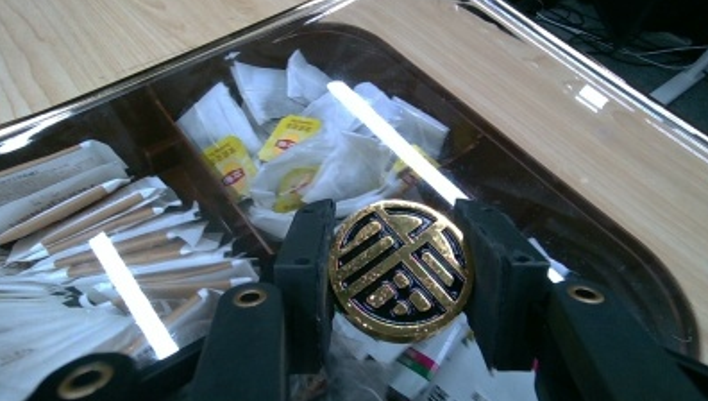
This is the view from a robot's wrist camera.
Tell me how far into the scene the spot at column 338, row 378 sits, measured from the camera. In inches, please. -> 5.2 in
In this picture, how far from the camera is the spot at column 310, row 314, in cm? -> 7.3 cm
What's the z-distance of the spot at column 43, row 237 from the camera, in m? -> 0.171 m
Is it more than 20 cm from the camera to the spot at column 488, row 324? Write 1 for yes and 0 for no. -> 0
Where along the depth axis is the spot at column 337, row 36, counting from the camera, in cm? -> 24.3 cm
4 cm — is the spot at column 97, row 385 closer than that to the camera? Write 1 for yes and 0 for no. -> 0
